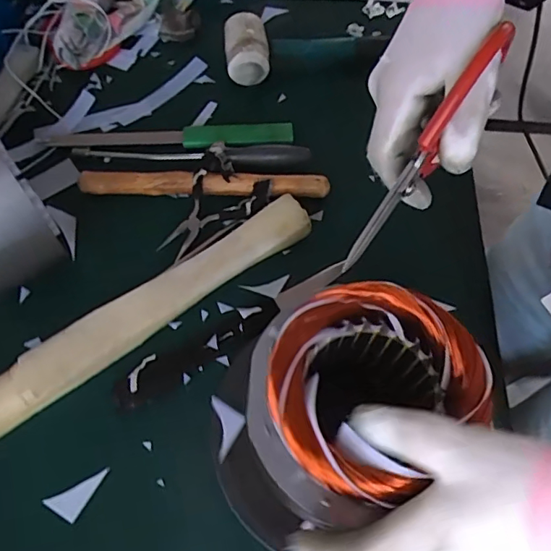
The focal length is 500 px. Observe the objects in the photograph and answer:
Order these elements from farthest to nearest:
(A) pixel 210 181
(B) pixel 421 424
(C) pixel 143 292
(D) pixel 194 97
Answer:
(D) pixel 194 97, (A) pixel 210 181, (C) pixel 143 292, (B) pixel 421 424

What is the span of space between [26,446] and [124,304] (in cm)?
13.4

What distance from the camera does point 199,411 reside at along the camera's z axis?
1.375 ft

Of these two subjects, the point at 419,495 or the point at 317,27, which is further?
the point at 317,27

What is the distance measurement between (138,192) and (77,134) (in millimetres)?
102

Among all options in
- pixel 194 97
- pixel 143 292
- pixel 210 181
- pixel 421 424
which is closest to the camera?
pixel 421 424

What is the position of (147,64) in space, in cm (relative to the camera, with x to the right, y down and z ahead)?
(-14.8, -24.3, 58.0)

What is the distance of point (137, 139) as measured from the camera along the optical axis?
52.8 centimetres

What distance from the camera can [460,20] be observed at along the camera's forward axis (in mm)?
271

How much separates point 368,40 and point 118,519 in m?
0.548

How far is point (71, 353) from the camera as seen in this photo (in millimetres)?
404

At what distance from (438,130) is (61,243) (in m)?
0.328

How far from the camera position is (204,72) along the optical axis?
0.573m

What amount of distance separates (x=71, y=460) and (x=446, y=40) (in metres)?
0.392

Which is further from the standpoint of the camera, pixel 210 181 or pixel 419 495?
pixel 210 181

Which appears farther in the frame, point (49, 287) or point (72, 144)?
point (72, 144)

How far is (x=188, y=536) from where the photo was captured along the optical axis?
374 millimetres

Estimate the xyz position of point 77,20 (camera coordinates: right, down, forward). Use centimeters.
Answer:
(-21.4, -27.6, 54.5)

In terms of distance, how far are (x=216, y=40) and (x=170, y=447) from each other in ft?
1.461

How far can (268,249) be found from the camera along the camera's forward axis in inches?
18.05

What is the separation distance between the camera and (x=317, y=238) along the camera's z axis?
497mm

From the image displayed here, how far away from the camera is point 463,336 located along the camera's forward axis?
0.302 meters

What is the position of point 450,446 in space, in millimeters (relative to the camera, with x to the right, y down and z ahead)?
(83, 81, 240)
